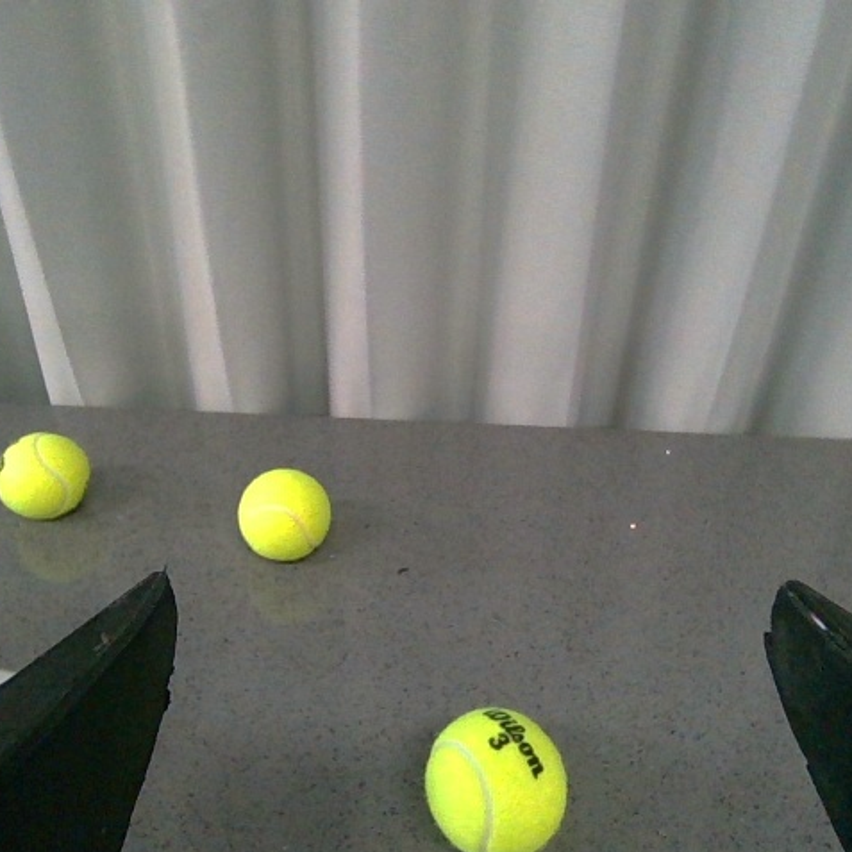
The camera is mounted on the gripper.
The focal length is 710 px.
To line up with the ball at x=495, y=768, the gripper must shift right.
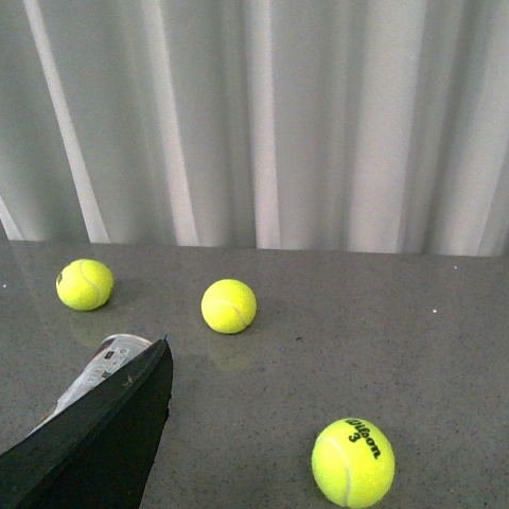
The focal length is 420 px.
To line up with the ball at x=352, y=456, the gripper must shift right.
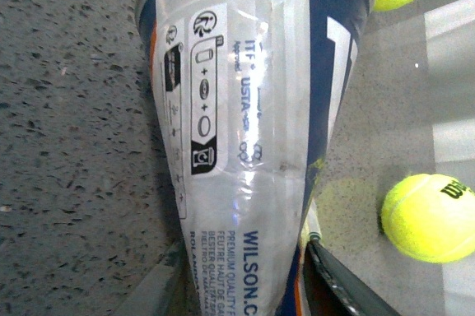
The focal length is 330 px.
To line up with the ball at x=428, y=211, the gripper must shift right.
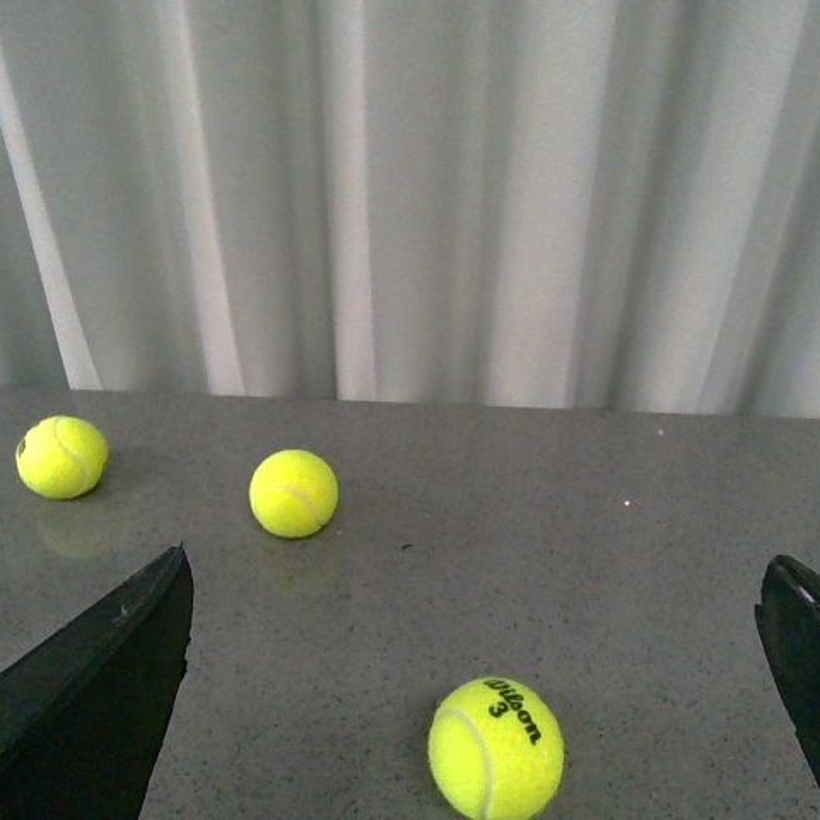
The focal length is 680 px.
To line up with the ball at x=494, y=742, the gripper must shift right.
